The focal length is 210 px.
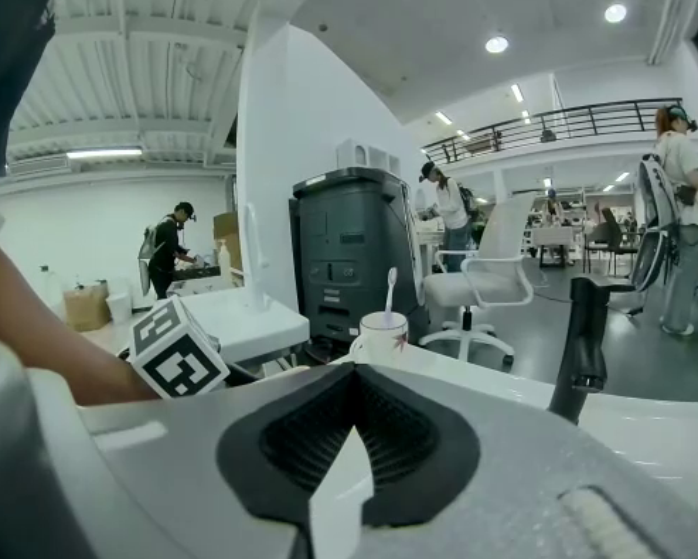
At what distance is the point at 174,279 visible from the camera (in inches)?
65.10

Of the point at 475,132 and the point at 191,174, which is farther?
the point at 475,132

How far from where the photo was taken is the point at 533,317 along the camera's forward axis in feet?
4.721

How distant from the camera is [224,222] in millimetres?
1786

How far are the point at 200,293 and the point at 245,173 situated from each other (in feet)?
2.228

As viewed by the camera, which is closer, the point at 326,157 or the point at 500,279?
the point at 500,279

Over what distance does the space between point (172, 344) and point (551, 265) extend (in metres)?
4.830

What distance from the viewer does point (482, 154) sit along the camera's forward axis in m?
4.191

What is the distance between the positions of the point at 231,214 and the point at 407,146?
2.877m

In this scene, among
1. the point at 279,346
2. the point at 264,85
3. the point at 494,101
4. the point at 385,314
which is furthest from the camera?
the point at 494,101

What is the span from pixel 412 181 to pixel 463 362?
10.921ft

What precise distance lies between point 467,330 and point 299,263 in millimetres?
1021

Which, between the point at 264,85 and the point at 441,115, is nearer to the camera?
the point at 264,85

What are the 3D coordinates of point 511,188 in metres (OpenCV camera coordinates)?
(4.245, -2.311, 4.454)

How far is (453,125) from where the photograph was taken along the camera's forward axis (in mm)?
5226

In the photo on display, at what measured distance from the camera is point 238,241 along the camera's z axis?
1850mm

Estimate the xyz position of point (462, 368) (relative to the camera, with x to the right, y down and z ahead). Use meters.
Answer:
(0.184, 0.149, 0.316)

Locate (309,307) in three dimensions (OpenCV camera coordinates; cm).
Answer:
(-21.8, 15.7, 117.0)

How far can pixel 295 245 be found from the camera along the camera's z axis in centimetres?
115.6

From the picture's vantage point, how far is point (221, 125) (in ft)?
6.877

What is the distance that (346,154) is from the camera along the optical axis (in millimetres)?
2202

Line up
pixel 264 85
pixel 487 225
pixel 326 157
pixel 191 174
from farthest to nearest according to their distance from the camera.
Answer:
pixel 191 174
pixel 326 157
pixel 487 225
pixel 264 85

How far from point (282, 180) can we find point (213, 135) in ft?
7.871
